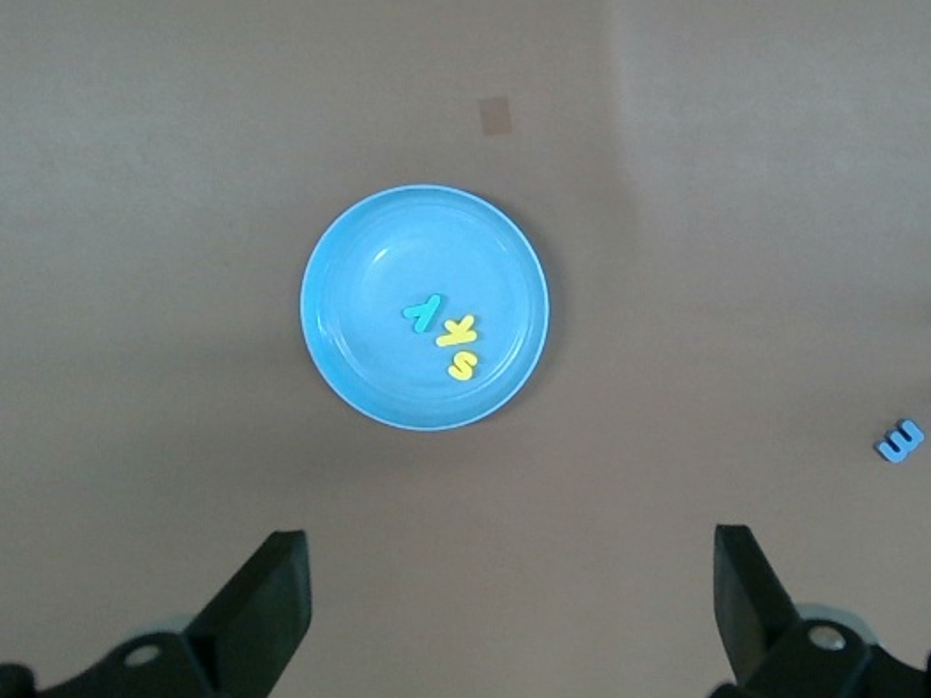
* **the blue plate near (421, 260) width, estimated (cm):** 19.7
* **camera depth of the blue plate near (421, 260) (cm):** 56.0
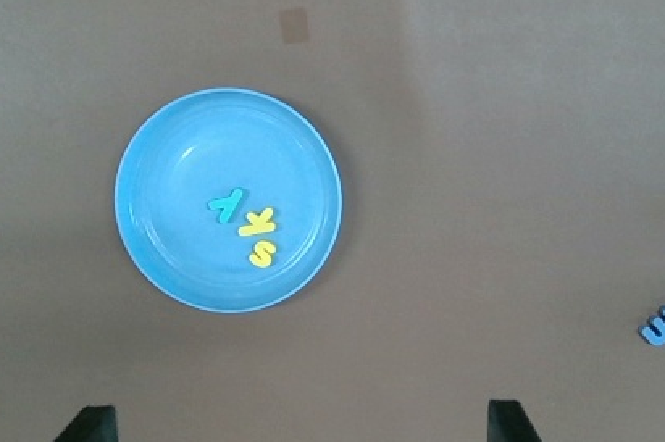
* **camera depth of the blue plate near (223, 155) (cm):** 55.9
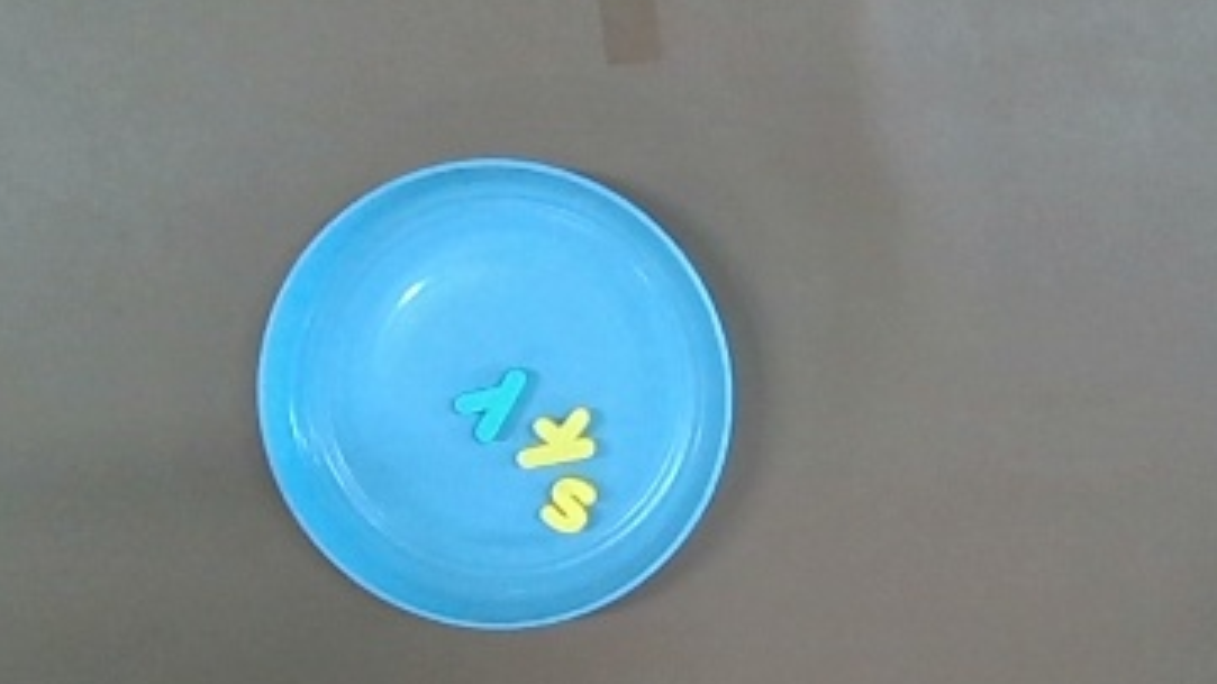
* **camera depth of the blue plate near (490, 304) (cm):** 55.9
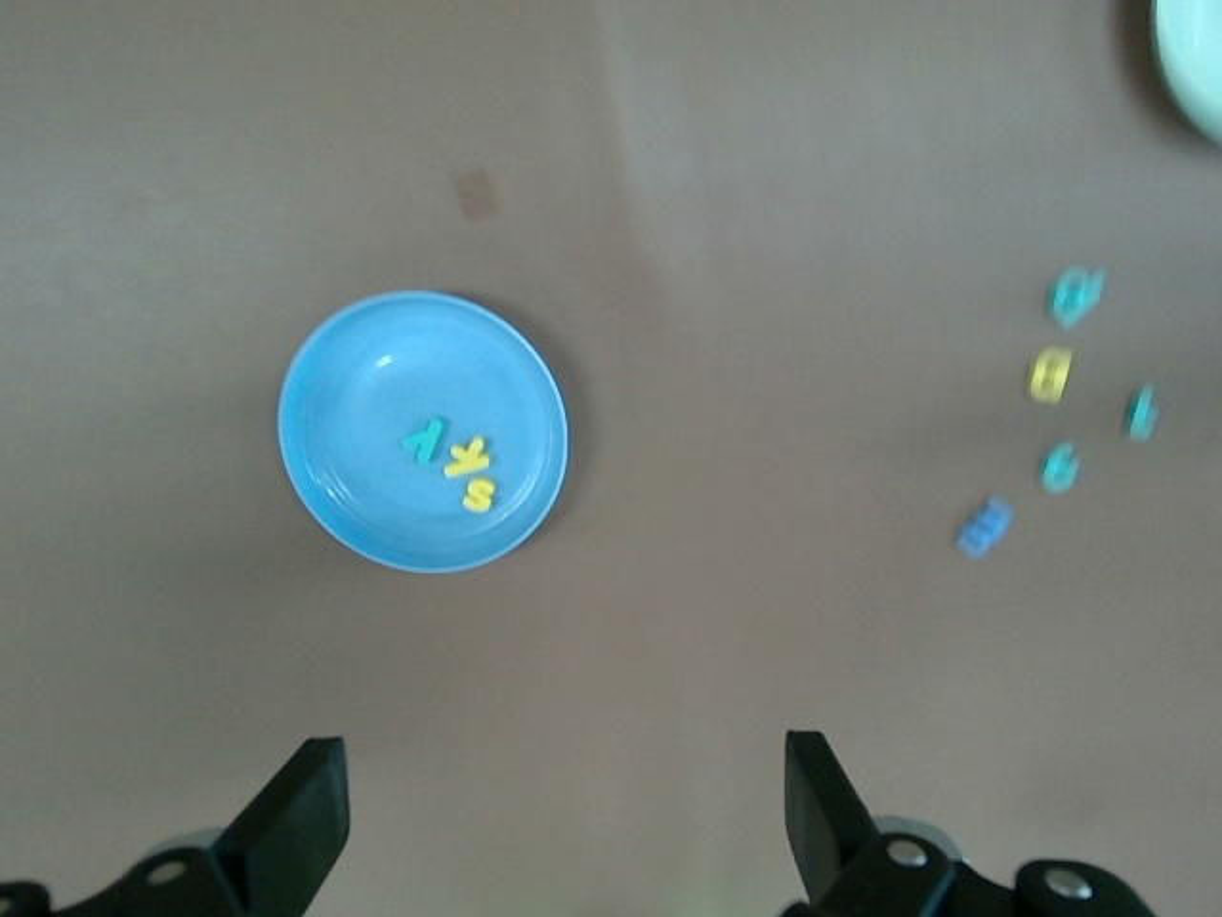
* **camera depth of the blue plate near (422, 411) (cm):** 52.0
